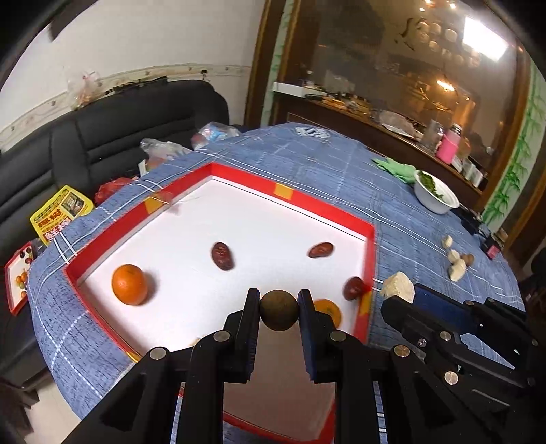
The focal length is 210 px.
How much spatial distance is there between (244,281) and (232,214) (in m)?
0.099

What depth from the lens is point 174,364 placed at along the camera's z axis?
2.61 inches

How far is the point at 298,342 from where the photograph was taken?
0.525 feet

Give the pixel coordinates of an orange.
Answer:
(329, 309)

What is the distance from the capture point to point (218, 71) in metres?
1.054

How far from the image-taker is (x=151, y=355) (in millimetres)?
63

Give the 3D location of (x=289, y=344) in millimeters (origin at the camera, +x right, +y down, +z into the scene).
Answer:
(13, 83, 157)

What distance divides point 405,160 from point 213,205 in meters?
0.831

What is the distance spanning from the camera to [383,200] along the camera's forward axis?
0.373m

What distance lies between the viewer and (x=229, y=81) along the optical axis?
116.0 cm

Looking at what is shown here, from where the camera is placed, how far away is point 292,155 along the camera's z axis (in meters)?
0.434

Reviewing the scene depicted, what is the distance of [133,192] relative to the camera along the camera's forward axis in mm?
240

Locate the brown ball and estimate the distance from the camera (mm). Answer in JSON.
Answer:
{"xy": [278, 310], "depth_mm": 106}

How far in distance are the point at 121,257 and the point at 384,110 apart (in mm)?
1210

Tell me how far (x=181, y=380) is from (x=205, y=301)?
0.351ft

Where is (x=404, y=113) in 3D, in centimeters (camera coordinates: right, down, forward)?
(66.1, -65.2, 75.8)

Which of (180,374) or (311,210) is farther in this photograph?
(311,210)

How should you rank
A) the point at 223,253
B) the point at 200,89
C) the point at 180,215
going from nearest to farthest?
1. the point at 223,253
2. the point at 180,215
3. the point at 200,89

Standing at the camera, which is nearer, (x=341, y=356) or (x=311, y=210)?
(x=341, y=356)
